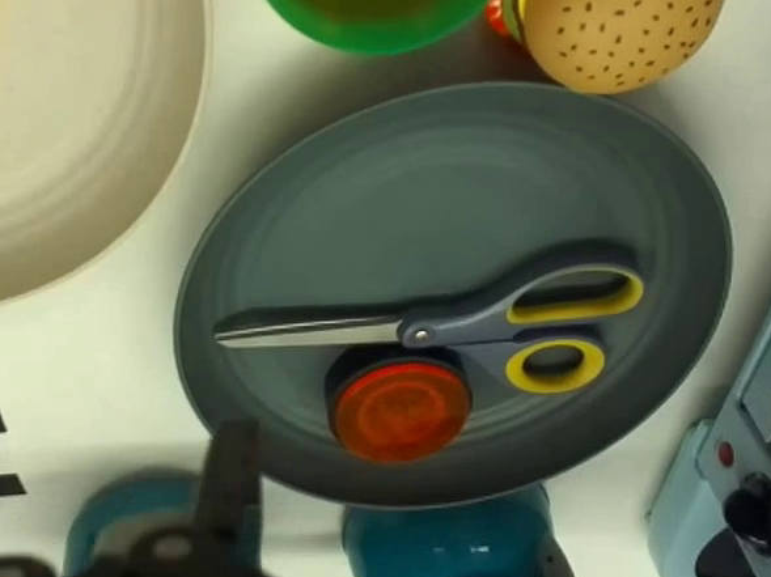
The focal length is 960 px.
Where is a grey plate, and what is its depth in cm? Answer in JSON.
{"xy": [484, 172], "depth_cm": 40.6}
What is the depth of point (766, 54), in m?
0.391
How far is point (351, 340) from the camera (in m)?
0.447
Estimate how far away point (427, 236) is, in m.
0.427
